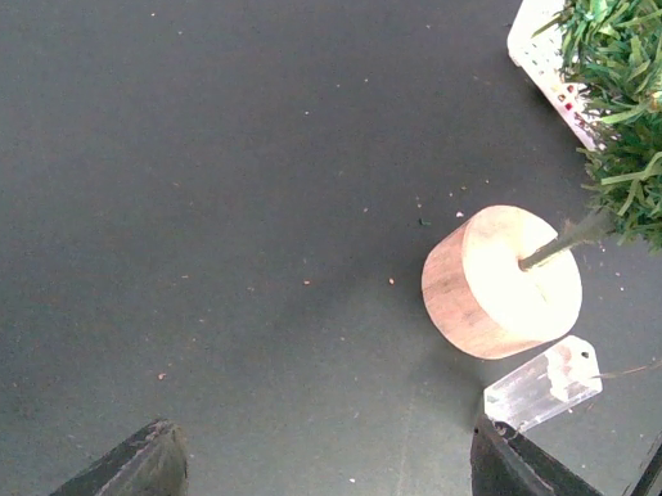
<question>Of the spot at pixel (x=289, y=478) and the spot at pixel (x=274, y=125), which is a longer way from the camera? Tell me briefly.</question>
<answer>the spot at pixel (x=274, y=125)</answer>
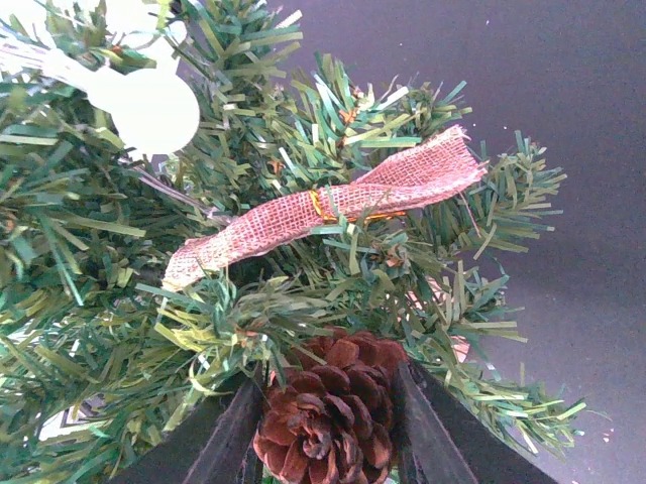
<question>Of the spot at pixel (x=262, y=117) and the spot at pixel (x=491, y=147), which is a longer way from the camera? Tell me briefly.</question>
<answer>the spot at pixel (x=491, y=147)</answer>
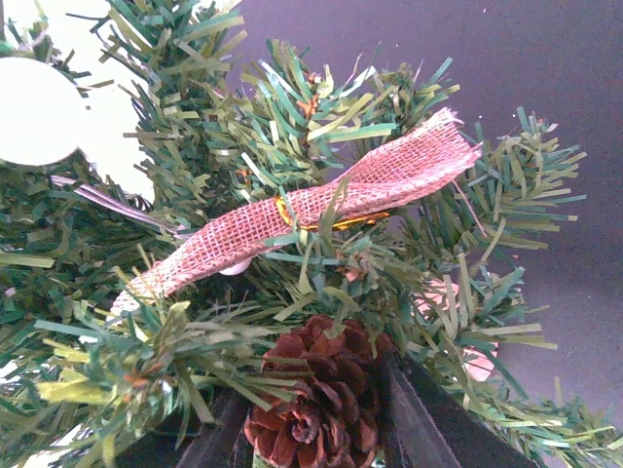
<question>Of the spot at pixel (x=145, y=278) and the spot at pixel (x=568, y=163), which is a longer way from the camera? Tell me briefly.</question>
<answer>the spot at pixel (x=568, y=163)</answer>
